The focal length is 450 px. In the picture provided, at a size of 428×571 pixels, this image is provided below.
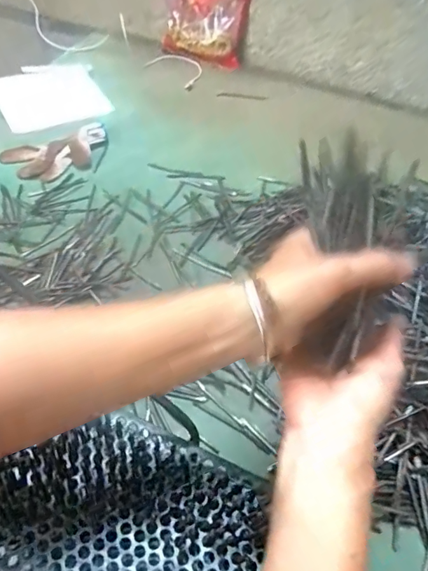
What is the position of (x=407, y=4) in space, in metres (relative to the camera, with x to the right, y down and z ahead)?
(0.370, -0.539, 0.890)

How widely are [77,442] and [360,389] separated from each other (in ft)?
0.746

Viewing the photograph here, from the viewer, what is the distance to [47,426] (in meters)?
0.245

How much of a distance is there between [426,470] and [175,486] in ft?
0.861

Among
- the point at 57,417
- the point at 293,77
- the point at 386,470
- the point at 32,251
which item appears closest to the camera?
the point at 57,417

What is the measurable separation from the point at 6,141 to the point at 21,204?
0.161 metres

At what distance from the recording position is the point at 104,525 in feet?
1.084

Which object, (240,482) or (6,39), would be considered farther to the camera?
(6,39)

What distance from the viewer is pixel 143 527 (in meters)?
0.332

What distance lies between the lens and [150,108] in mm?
891

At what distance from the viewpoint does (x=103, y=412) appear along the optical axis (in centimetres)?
26.3

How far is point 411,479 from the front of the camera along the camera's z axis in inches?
17.63

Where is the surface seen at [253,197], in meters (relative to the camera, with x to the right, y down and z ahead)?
(0.064, -0.144, 0.744)

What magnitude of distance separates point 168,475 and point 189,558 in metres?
0.062

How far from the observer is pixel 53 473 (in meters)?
0.349

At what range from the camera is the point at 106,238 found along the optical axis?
0.651 metres

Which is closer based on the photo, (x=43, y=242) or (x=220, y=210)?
(x=43, y=242)

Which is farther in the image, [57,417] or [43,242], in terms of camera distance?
[43,242]

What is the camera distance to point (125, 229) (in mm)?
666

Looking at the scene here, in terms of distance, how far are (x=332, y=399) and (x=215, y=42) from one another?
3.137 feet

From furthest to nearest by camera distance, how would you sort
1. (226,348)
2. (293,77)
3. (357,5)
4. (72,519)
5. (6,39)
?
(6,39), (293,77), (357,5), (72,519), (226,348)

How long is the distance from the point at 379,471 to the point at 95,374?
1.106ft

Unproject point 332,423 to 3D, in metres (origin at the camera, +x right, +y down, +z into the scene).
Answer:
(0.075, 0.087, 0.284)
